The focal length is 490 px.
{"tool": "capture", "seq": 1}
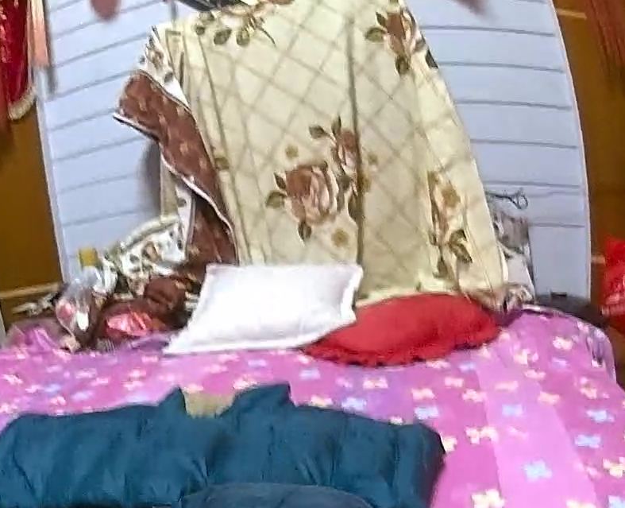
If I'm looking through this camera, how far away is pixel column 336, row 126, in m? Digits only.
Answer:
1.33
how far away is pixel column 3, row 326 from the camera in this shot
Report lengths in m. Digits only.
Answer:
1.65
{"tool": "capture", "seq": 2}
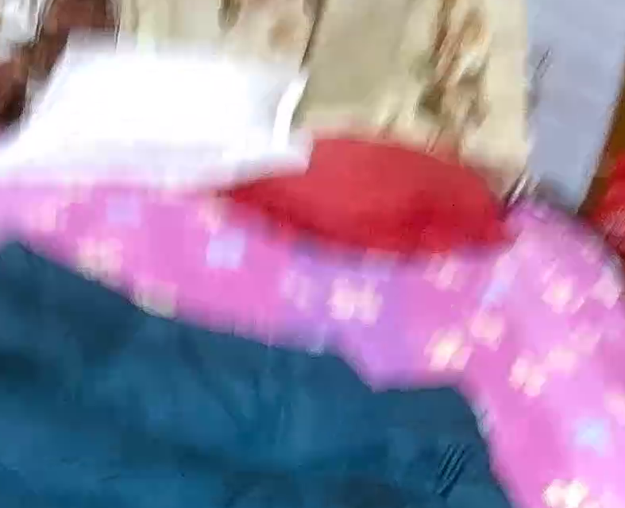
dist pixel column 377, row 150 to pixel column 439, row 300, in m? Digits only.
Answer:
0.26
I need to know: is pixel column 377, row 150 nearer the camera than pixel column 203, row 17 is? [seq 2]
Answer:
yes
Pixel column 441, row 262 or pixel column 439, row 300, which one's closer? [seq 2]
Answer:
pixel column 439, row 300
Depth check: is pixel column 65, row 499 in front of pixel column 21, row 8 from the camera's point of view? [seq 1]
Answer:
yes
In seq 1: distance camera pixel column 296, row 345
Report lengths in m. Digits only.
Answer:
1.01
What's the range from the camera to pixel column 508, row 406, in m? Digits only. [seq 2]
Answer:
0.36
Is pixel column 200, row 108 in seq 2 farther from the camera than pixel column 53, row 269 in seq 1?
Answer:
no
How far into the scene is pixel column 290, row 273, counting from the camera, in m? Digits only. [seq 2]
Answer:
0.45
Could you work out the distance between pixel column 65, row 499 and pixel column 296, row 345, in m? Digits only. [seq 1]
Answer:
0.69
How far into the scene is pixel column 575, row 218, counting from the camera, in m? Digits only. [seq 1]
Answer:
1.38
